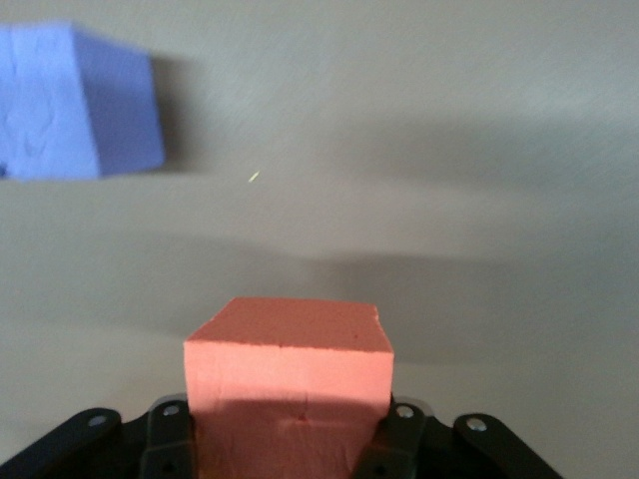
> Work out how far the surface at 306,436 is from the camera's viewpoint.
~114 millimetres
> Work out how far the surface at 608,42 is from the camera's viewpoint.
~179 millimetres
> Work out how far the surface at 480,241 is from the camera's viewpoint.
~213 millimetres
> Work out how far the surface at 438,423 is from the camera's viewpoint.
~117 millimetres
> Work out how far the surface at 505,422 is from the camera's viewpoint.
~247 millimetres
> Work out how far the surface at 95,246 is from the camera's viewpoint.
~237 millimetres
